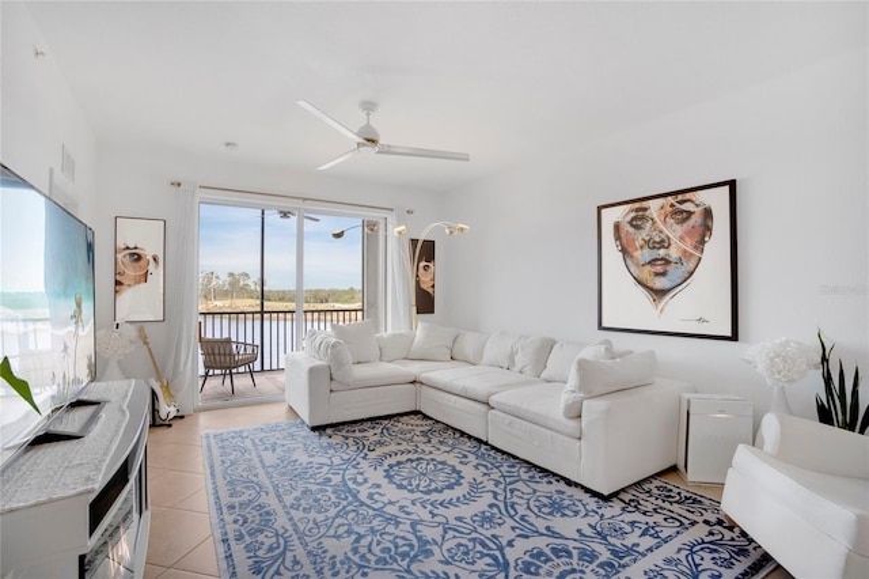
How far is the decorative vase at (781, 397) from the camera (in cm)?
261.3
